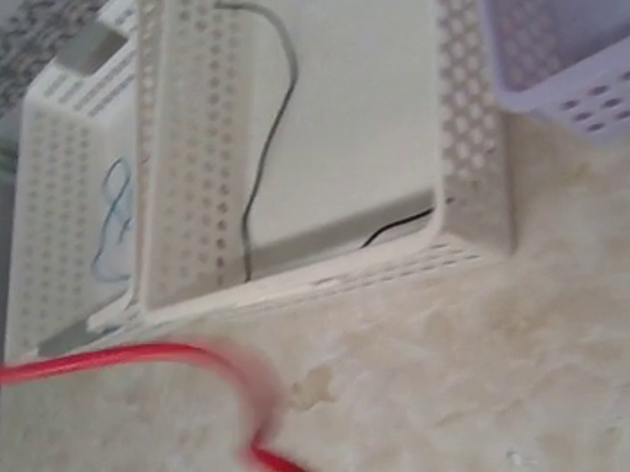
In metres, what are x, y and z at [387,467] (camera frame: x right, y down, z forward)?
(0.043, 0.137, 0.400)

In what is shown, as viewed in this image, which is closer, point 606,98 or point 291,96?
point 606,98

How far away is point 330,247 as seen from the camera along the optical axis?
48.3cm

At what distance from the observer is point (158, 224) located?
0.507m

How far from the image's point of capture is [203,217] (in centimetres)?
53.6

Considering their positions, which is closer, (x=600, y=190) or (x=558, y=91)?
(x=558, y=91)

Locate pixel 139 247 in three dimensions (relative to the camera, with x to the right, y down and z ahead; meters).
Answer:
(-0.124, 0.009, 0.511)

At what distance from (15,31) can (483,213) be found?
2.042 ft

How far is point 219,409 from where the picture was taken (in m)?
0.527

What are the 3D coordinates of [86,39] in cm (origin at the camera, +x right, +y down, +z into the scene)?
(-20.7, -17.7, 67.7)

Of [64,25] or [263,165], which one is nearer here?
[263,165]

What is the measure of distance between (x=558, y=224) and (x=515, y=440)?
116 mm

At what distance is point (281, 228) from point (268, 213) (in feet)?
0.068

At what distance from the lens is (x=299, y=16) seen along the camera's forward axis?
1.886ft

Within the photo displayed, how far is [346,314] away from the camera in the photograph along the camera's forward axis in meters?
0.457

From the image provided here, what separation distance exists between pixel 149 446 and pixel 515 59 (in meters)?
0.427

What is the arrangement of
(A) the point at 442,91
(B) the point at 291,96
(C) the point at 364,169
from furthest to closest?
(B) the point at 291,96 > (C) the point at 364,169 > (A) the point at 442,91

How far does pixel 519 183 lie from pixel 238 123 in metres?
0.268

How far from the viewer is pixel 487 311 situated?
1.248 ft

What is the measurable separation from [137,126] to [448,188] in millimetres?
305

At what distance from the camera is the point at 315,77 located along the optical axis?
21.38 inches

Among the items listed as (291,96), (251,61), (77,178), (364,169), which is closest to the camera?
(364,169)

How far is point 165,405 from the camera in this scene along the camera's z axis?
22.75 inches
